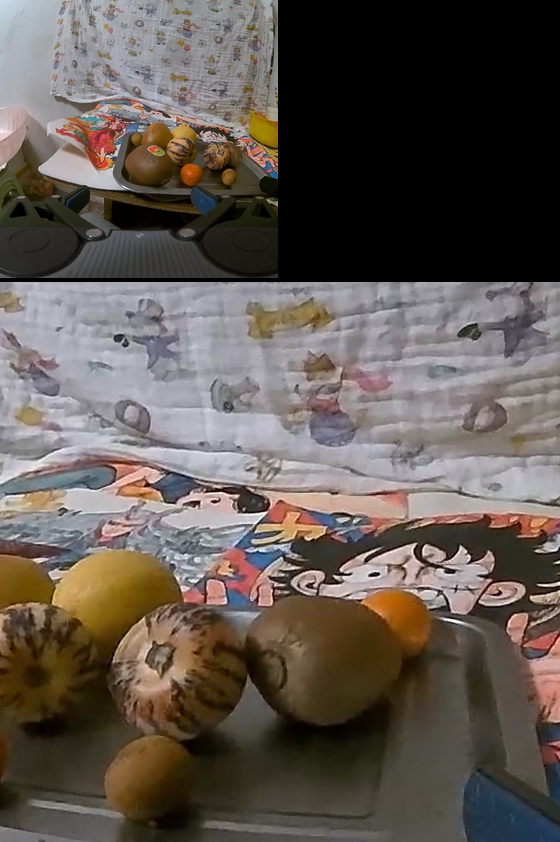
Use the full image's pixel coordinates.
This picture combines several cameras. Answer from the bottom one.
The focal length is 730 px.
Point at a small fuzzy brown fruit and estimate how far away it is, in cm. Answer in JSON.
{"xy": [148, 776], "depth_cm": 22.1}
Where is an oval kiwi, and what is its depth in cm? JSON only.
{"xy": [324, 662], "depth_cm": 26.3}
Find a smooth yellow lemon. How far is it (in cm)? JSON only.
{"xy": [116, 594], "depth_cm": 32.4}
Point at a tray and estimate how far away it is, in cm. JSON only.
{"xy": [300, 804], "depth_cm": 23.3}
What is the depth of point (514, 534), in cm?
45.0
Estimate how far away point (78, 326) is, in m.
0.647
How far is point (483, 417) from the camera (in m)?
0.545
